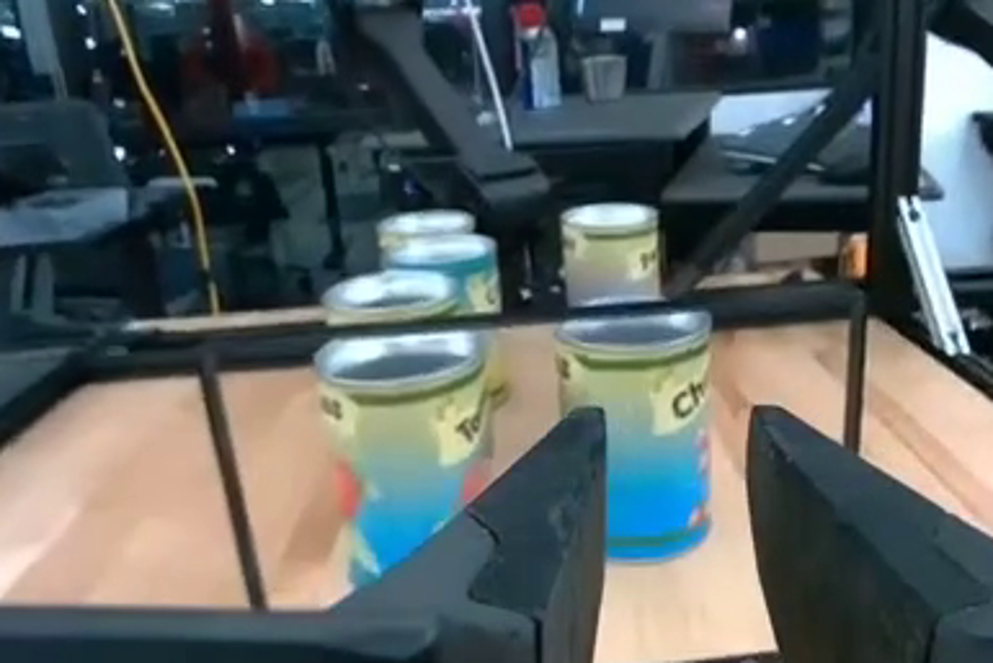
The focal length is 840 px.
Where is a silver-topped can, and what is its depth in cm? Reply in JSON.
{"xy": [401, 383], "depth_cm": 30.6}
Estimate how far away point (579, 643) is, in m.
0.078
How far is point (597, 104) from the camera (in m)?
1.408
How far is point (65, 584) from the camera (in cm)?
43.3
